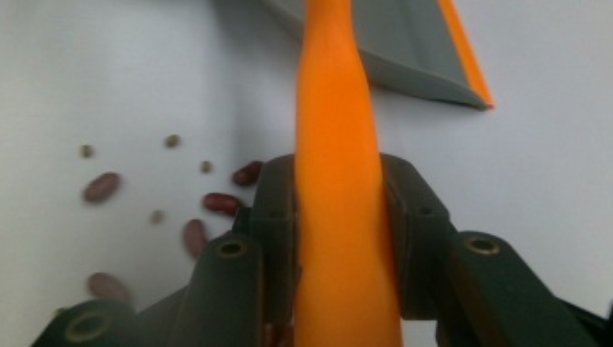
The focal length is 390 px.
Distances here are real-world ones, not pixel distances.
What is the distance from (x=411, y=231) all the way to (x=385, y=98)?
0.139 meters

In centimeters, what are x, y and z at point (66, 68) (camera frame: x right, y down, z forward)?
(-11.2, -4.9, 17.5)

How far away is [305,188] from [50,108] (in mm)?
136

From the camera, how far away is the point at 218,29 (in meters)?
0.206

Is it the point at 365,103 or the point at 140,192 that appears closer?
the point at 365,103

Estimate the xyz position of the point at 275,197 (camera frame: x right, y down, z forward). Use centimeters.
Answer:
(-0.7, 0.5, 8.5)

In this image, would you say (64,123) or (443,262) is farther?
(64,123)

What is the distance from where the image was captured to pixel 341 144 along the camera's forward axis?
92 millimetres

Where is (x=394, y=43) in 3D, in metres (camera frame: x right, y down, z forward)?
(0.051, -0.076, 0.224)

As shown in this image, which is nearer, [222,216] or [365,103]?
[365,103]

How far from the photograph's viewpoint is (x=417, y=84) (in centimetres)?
19.7

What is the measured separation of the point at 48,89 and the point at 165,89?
0.163 ft

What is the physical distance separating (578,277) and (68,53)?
25.5cm

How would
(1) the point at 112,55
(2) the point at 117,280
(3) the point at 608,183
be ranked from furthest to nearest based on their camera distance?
(3) the point at 608,183, (1) the point at 112,55, (2) the point at 117,280

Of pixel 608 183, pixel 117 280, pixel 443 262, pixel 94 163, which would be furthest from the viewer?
pixel 608 183

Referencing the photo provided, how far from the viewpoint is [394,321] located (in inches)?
3.00

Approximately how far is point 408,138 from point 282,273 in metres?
0.133

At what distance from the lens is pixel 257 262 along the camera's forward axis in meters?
0.067

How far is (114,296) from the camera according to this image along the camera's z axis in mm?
130

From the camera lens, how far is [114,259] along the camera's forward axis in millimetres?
136

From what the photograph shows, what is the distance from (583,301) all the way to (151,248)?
0.178 meters

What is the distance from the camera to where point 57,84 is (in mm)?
169

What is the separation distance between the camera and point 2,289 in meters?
0.125
